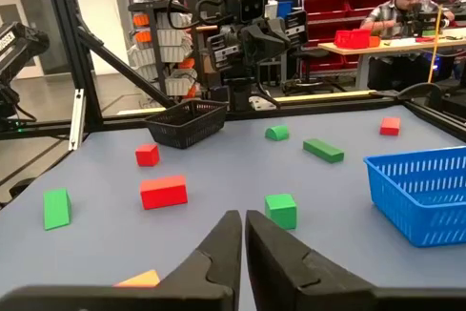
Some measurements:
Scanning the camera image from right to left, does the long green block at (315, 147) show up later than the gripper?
No

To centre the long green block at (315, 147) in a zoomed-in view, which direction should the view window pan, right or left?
Right

